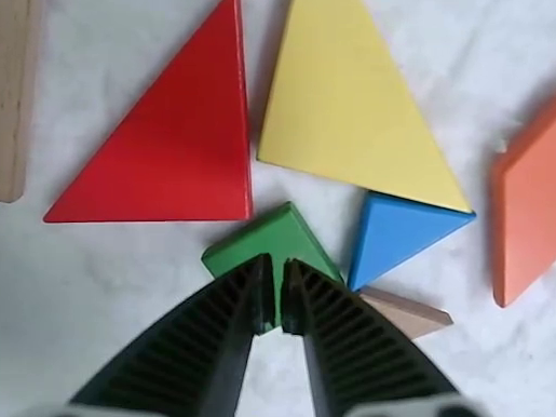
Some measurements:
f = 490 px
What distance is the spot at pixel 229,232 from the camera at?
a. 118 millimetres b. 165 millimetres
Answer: b. 165 millimetres
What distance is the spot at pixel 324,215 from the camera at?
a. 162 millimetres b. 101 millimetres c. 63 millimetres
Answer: a. 162 millimetres
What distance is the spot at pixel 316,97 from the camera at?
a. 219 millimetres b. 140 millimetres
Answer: b. 140 millimetres
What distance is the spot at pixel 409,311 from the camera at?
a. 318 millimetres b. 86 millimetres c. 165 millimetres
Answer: c. 165 millimetres
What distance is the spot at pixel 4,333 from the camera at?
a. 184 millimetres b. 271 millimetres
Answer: a. 184 millimetres
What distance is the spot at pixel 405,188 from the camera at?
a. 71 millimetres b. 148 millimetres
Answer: b. 148 millimetres
